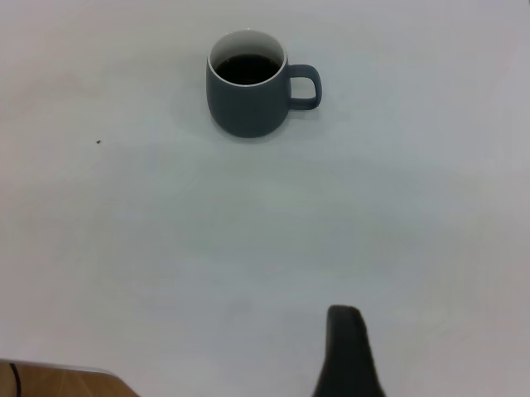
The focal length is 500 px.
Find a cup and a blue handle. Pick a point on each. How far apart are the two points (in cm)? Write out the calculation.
Cup: at (249, 111), depth ≈ 52.1 cm
Blue handle: at (296, 70), depth ≈ 54.4 cm
Gap across the image ≈ 6.9 cm
Depth gap = 54.4 - 52.1 = 2.3 cm
Total distance = sqrt(gap across the image^2 + depth gap^2) = sqrt(6.9^2 + 2.3^2) = 7.3 cm
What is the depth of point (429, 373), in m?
0.456
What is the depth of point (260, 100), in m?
0.508
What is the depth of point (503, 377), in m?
0.455
